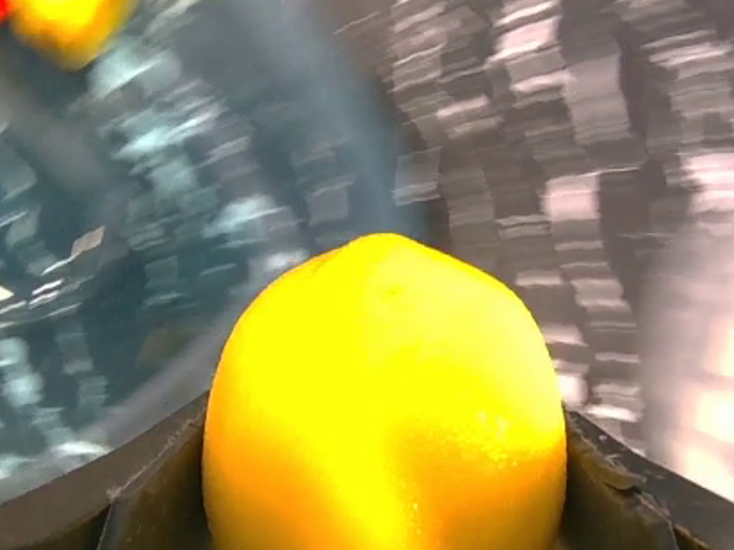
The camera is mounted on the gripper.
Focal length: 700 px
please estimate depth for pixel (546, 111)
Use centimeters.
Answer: 41.2 centimeters
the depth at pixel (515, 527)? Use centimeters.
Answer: 10.2 centimeters
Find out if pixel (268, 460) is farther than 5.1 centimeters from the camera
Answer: Yes
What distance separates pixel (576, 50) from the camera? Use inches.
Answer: 16.7 inches
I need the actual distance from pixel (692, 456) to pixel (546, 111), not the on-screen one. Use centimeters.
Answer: 23.7 centimeters
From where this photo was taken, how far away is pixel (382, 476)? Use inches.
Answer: 3.8 inches
